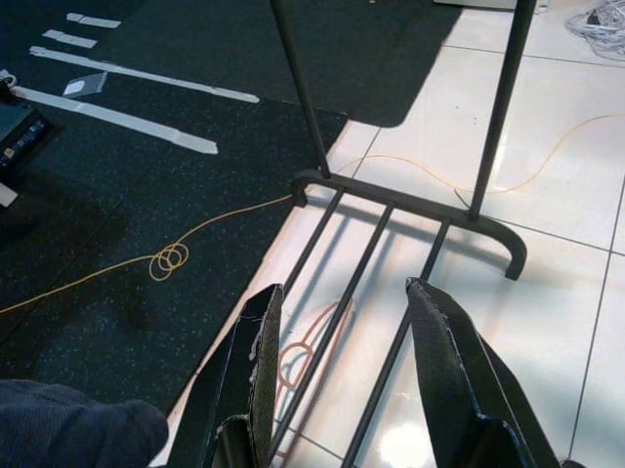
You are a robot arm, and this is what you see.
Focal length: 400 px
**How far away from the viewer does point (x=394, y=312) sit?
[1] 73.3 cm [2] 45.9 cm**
1

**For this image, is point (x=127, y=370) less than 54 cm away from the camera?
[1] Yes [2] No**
2

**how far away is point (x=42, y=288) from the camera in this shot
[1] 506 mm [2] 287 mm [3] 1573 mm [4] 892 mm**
4

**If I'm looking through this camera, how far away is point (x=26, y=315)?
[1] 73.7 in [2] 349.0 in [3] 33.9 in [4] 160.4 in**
3

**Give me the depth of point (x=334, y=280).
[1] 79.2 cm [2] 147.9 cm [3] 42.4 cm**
1

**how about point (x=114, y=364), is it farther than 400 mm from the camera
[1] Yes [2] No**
1

